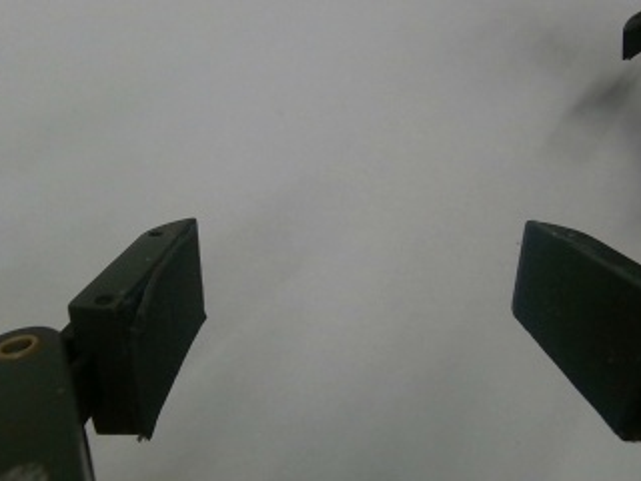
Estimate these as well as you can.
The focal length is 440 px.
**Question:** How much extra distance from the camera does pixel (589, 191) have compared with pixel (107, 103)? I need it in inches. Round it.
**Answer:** 3

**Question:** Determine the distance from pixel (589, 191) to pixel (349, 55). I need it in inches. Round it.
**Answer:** 6

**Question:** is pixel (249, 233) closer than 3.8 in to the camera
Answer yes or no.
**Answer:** No

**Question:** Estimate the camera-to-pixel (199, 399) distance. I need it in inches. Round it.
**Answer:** 6

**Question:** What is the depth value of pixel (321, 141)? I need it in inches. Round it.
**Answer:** 9

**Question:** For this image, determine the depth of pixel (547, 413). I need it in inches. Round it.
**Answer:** 7

